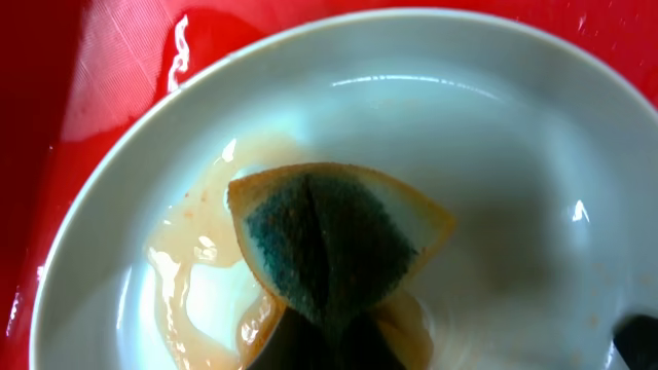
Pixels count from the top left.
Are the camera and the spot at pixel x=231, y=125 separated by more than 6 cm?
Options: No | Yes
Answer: Yes
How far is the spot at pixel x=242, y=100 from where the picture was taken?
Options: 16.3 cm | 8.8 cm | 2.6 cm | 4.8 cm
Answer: 8.8 cm
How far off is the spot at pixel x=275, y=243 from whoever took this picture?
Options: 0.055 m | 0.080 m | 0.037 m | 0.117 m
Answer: 0.080 m
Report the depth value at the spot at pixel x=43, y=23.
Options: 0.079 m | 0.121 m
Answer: 0.079 m
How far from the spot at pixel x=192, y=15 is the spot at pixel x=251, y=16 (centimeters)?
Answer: 1.4 cm
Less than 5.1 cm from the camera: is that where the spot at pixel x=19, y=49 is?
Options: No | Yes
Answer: No
